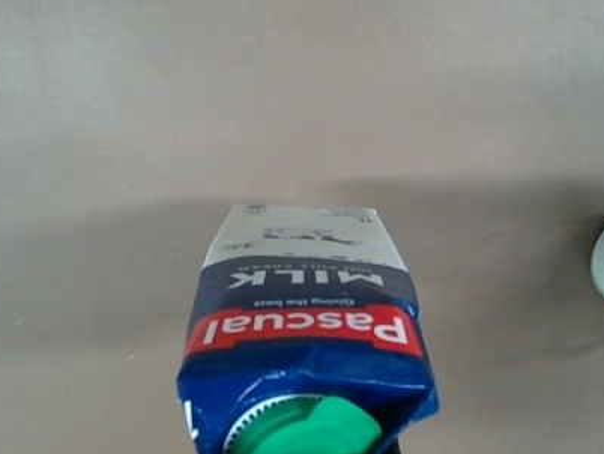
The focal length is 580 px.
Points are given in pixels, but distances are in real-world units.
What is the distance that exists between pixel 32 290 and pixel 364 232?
322 mm

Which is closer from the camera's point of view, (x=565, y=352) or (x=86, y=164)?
(x=86, y=164)

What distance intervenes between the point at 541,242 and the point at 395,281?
0.295 m

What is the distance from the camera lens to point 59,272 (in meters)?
0.435

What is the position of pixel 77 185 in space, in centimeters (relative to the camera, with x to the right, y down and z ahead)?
(-15.6, -2.9, 41.9)

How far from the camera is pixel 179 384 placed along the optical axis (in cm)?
12.5

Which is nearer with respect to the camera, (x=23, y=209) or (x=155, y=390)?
(x=23, y=209)

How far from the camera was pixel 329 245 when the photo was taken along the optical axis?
193 millimetres

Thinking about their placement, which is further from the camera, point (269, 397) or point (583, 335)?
point (583, 335)

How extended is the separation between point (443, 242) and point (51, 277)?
0.947ft

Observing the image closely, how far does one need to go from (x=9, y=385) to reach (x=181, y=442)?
13.8 cm

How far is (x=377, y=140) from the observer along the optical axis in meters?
0.407

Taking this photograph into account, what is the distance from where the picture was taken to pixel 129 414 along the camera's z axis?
46.4cm

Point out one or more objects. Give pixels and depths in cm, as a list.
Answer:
- milk (310, 332): 13.6 cm

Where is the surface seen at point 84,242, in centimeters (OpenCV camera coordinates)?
(-15.5, 1.2, 43.0)

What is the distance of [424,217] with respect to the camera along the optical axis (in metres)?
0.419

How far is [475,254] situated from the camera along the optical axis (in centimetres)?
42.6

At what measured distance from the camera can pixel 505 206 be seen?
0.416 m
